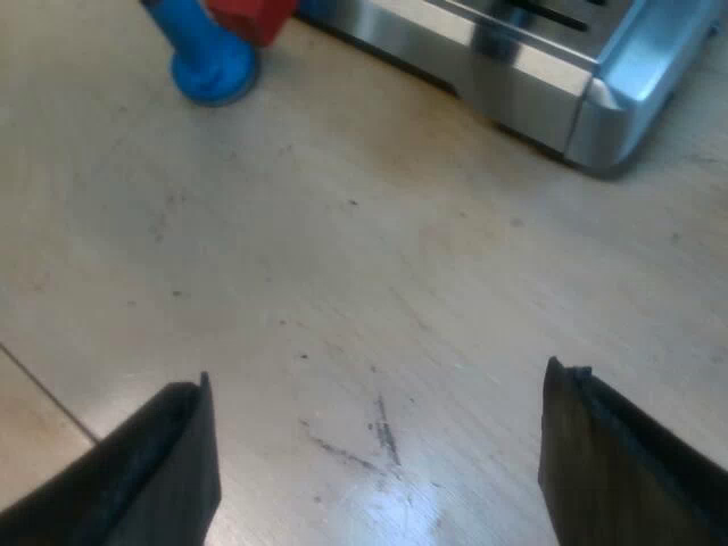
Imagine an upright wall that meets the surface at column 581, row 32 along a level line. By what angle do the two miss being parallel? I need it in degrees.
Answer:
89
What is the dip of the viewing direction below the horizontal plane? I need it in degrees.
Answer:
65
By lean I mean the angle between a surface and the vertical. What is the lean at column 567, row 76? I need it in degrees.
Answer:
65
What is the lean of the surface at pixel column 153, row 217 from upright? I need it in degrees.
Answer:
90
